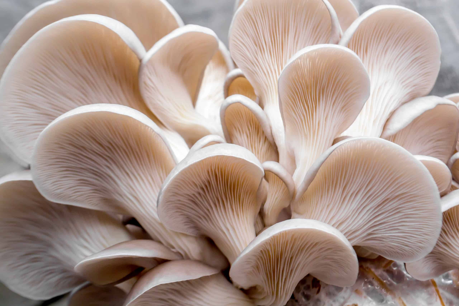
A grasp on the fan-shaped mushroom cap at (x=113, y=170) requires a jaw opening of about 0.066 m.
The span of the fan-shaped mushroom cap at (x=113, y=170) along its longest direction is 0.100 m.
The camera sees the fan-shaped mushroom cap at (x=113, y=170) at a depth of 0.184 m.
